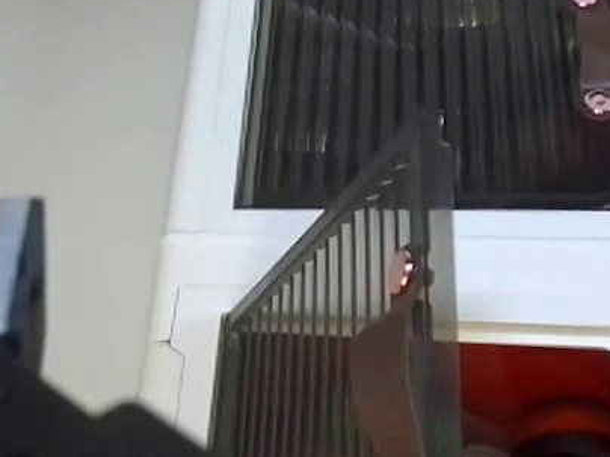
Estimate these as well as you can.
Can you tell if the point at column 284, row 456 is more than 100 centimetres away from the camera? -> no
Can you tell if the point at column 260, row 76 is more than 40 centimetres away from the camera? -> yes
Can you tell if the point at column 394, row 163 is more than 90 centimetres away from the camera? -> no
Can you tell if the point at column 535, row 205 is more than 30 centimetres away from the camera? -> yes
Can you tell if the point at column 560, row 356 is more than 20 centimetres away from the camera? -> yes
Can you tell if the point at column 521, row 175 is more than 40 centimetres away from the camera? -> yes
